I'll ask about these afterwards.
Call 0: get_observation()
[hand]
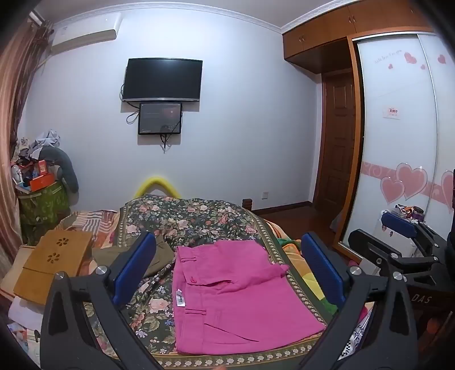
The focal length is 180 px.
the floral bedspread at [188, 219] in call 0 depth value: 845 mm
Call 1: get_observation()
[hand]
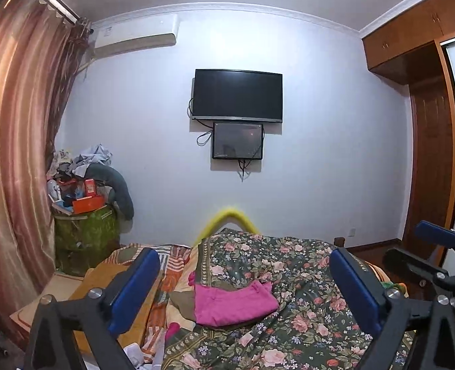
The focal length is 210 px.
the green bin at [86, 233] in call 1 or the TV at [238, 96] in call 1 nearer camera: The green bin
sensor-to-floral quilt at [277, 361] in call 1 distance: 306 mm
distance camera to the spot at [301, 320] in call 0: 294 mm
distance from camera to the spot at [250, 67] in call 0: 1650 mm
